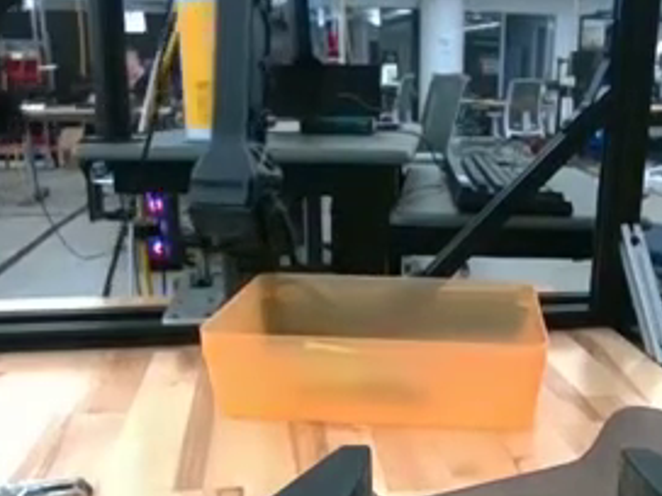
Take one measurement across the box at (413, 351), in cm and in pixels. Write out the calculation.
Real span ~ 24.2 cm
Endpoints: (202, 343), (542, 357)
Apparent span = sqrt((542 - 202)**2 + (357 - 343)**2) = 340 px
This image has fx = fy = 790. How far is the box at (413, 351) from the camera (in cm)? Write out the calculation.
Depth = focal length * real span / apparent span = 790 * 24.2 / 340 = 56.2 cm
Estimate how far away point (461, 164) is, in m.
1.243
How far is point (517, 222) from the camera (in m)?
0.904
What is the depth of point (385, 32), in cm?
395.7
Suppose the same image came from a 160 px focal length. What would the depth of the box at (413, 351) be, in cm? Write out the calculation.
Depth = focal length * real span / apparent span = 160 * 24.2 / 340 = 11.4 cm
